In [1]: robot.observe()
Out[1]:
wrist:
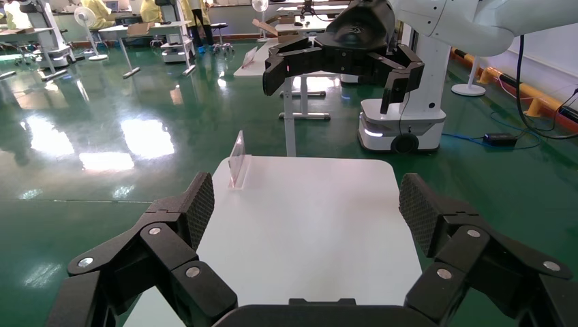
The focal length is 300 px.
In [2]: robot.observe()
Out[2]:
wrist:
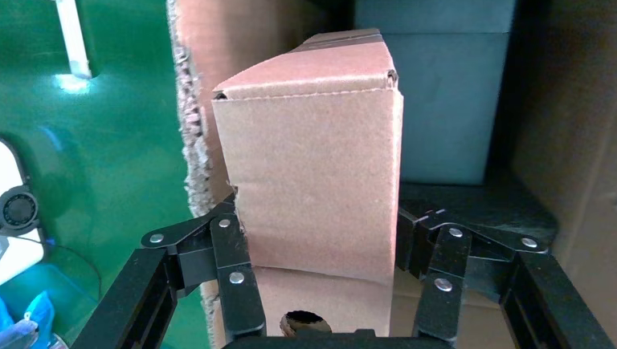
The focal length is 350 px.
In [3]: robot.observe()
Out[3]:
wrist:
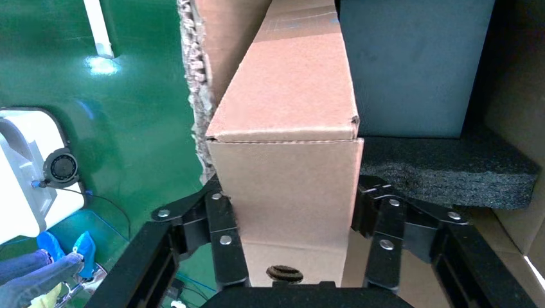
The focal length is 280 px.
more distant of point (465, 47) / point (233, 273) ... point (465, 47)
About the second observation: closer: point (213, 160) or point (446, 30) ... point (213, 160)
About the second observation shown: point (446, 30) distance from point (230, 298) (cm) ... 39.3
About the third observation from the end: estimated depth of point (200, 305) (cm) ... 7.5
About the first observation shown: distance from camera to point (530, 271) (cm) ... 9.2
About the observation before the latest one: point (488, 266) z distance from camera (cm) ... 11.7
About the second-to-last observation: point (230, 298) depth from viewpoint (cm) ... 9.1
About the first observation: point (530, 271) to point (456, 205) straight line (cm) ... 3.7
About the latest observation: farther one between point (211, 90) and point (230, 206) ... point (211, 90)
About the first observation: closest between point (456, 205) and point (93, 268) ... point (93, 268)
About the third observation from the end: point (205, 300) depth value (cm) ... 7.7
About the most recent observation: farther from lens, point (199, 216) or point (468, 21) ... point (468, 21)
